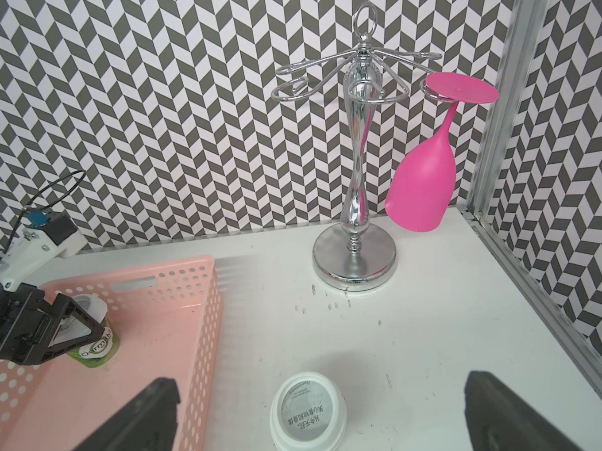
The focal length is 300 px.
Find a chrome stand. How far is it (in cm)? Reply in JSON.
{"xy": [356, 248], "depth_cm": 50.4}
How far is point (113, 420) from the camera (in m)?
0.069
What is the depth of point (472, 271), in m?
0.485
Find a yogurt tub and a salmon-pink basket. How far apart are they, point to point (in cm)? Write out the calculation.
Yogurt tub: at (308, 415), depth ~ 29.0 cm
Salmon-pink basket: at (19, 414), depth ~ 35.9 cm
Gap in the image plane ~ 35.2 cm
Depth gap = 35.9 - 29.0 = 6.9 cm
Straight-line distance = sqrt(gap in the image plane**2 + depth gap**2) = sqrt(35.2**2 + 6.9**2) = 35.9 cm
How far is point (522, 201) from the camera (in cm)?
54.0
